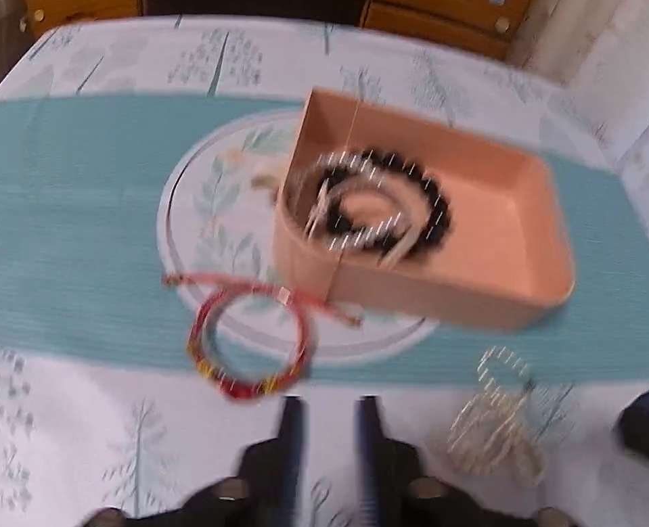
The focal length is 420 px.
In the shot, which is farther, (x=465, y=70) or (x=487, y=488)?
(x=465, y=70)

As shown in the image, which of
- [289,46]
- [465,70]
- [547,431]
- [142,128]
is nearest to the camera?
[547,431]

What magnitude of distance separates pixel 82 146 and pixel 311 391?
0.244 m

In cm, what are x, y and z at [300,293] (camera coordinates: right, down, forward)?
(-1.3, 1.6, 22.7)

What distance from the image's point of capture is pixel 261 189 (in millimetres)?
269

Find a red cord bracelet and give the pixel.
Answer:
[249, 344]

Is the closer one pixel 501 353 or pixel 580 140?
pixel 501 353

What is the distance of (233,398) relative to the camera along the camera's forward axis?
19.2 centimetres

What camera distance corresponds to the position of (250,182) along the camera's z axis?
270mm

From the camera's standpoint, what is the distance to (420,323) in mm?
233

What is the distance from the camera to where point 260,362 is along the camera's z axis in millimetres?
208

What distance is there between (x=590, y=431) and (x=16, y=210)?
0.413 metres

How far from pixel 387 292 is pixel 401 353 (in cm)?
3.7

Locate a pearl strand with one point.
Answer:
[493, 418]

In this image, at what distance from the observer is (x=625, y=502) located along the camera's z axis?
186 mm

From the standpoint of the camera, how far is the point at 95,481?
0.523ft

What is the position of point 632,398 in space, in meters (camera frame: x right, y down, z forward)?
(0.223, 0.093, 0.229)

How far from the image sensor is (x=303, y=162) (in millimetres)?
258

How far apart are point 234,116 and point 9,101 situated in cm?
23.4

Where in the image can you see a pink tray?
(513, 289)
